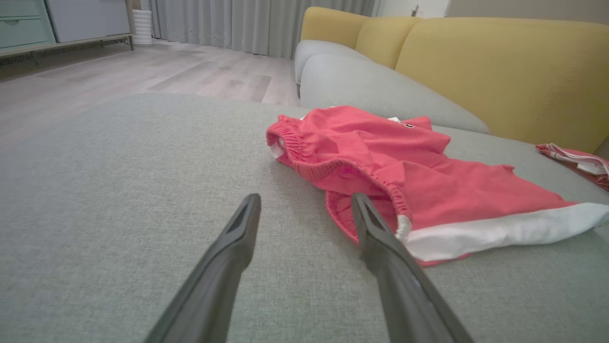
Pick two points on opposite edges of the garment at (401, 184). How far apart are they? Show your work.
Real span ≈ 25.9 cm
Edge pixels: (276, 123), (524, 244)
Span in pixels = √((524 − 276)² + (244 − 123)²) = 276 px
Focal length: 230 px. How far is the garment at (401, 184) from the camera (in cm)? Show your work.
Depth = focal length × real span / span in pixels = 230 × 25.9 / 276 = 21.6 cm
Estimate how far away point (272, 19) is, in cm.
324.1
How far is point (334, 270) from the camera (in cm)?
17.0
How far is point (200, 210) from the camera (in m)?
0.191
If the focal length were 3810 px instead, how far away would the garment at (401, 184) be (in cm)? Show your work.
Depth = focal length × real span / span in pixels = 3810 × 25.9 / 276 = 357.5 cm
